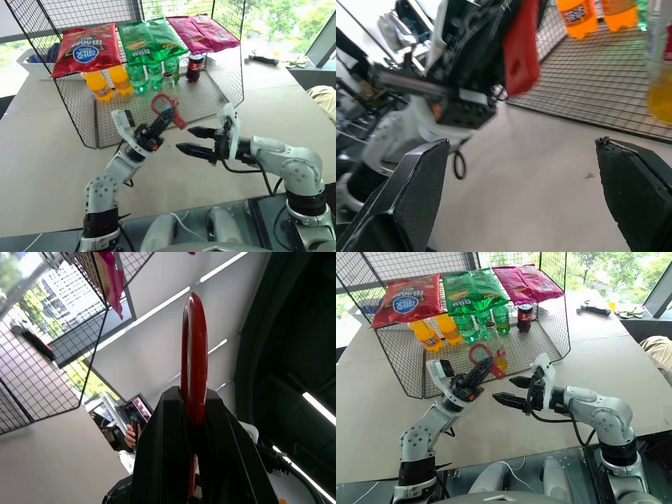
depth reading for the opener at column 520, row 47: 0.089 metres
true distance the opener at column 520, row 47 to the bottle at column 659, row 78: 0.166 metres
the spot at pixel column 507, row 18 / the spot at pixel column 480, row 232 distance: 0.222 metres
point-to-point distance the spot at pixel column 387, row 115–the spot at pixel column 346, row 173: 0.097 metres
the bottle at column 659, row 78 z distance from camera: 0.186 metres
